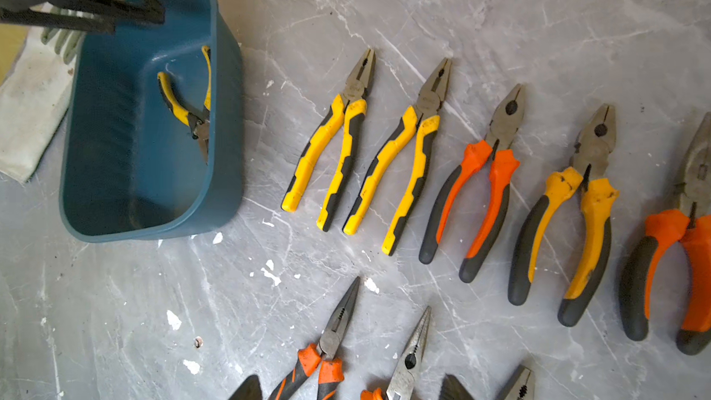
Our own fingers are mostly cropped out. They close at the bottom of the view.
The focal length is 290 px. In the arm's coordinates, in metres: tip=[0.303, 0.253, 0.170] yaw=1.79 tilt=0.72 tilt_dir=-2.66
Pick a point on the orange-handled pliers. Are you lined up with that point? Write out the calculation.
Orange-handled pliers: at (683, 223)
Spot straight below the gripper: (387, 336)
Offset right in the picture: about 0.212 m
Offset up in the picture: about 0.079 m
Picture right, in the arm's axes = (cos(yaw), sin(yaw)) = (cos(1.79), sin(1.79)) = (-0.217, 0.976)
Picture up, in the arm's axes = (-sin(yaw), cos(yaw)) = (-0.976, -0.217)
Move = offset right * picture right + offset up * picture up = 0.212 * (-0.217, 0.976) + 0.079 * (-0.976, -0.217) = (-0.123, 0.190) m
Goal = tip + move = (0.303, 0.253) + (-0.123, 0.190) = (0.180, 0.443) m
Distance to move = sqrt((-0.123)^2 + 0.190^2) = 0.226 m
Lined up (within 0.02 m)? 0.226 >= 0.02, so no
